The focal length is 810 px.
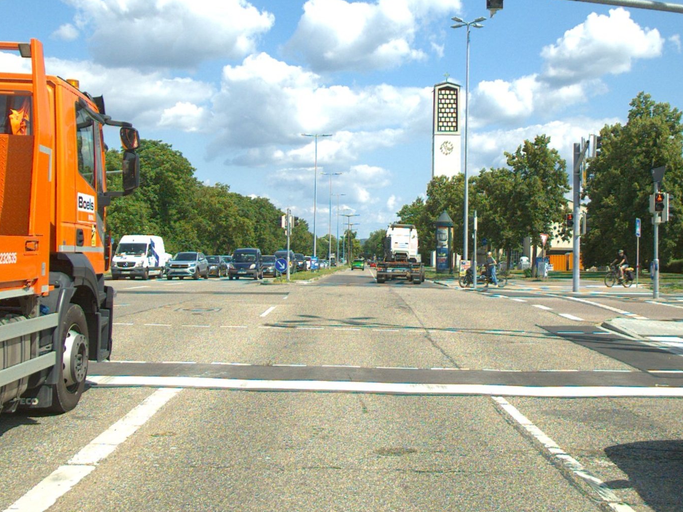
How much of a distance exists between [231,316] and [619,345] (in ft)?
25.9

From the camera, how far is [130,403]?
7.62 metres

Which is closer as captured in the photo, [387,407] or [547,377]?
[387,407]

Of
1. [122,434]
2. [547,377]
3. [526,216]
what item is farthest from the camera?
[526,216]

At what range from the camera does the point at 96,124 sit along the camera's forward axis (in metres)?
8.12

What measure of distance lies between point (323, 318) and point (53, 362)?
34.8 feet

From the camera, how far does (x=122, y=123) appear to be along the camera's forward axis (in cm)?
831

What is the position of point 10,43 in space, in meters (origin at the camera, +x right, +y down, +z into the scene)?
(-2.60, -1.60, 6.46)

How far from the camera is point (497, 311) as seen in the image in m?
19.1

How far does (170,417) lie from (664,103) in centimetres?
6033

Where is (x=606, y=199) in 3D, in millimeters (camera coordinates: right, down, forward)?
(22352, -4501, 68112)

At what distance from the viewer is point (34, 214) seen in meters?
6.44

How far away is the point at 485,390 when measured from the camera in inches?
344

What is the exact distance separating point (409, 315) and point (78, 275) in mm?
11706

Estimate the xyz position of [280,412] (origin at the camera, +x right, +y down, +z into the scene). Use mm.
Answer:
(-559, 1353, 7425)

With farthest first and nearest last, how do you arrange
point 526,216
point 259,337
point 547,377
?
1. point 526,216
2. point 259,337
3. point 547,377

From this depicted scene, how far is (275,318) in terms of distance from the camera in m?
16.7

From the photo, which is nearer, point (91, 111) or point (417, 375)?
point (91, 111)

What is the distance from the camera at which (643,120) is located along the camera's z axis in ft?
192

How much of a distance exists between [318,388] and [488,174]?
6249cm

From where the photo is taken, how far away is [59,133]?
23.4 feet

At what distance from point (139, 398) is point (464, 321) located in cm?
992

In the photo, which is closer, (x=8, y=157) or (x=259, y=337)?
(x=8, y=157)
